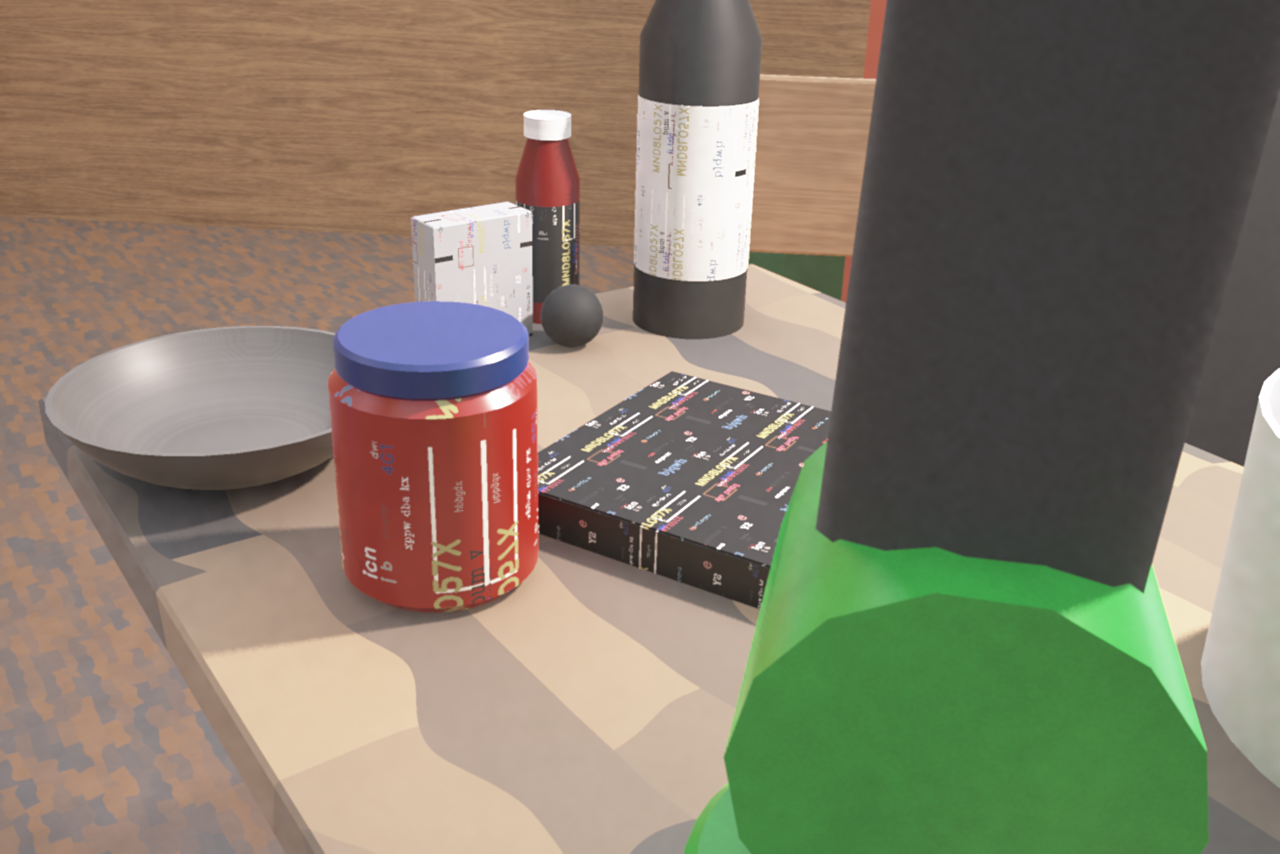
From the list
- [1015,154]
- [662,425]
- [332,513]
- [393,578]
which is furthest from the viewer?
[662,425]

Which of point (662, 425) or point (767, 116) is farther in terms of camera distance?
point (767, 116)

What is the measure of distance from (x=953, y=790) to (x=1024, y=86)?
144 millimetres

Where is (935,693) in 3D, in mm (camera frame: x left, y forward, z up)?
(-60, 257, -54)

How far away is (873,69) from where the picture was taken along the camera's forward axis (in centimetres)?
287.7

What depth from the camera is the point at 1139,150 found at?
22.2 centimetres

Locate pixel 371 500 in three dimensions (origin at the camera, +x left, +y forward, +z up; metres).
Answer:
(0.106, 0.499, -0.029)

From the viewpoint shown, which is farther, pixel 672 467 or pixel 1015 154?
pixel 672 467

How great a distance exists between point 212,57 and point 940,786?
4102mm

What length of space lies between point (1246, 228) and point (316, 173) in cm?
348.5

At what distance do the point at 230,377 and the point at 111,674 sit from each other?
1.41m

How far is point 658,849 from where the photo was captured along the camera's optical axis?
401mm

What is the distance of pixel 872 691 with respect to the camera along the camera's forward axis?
0.853ft

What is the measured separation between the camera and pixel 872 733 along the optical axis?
264 millimetres

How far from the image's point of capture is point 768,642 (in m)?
0.27

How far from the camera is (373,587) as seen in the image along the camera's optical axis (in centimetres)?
51.7

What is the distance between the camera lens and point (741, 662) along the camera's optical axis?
49.5 centimetres
